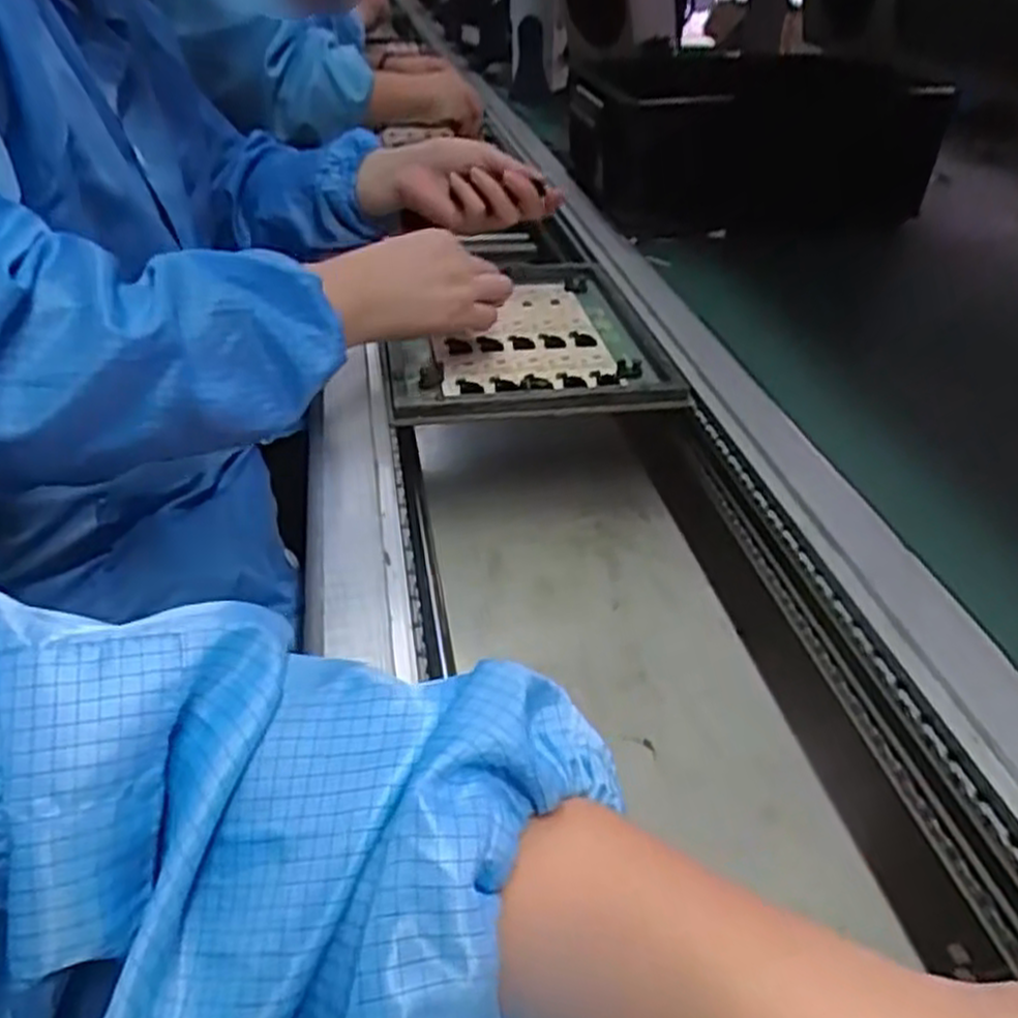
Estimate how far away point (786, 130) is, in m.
0.790
